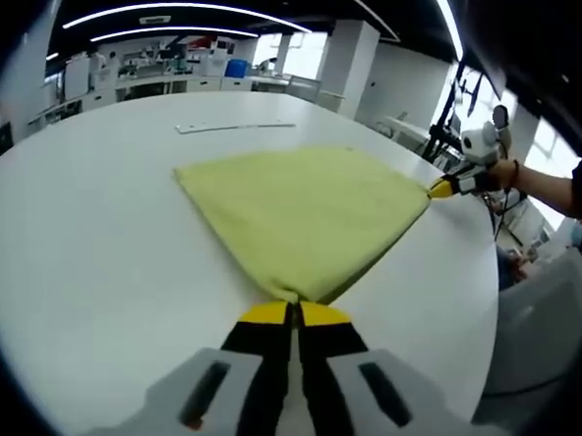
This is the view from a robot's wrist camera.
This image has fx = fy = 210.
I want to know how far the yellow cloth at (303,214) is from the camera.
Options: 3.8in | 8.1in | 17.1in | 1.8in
8.1in
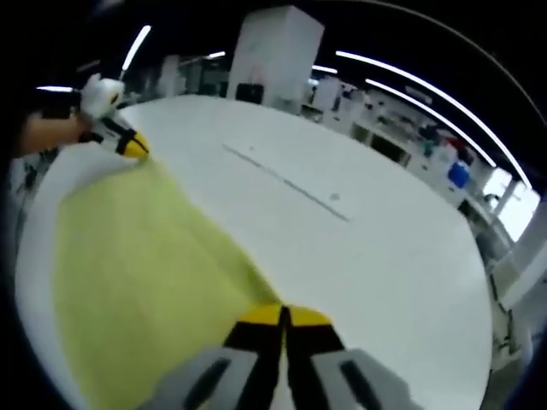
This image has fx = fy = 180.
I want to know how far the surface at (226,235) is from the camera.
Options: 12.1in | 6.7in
6.7in
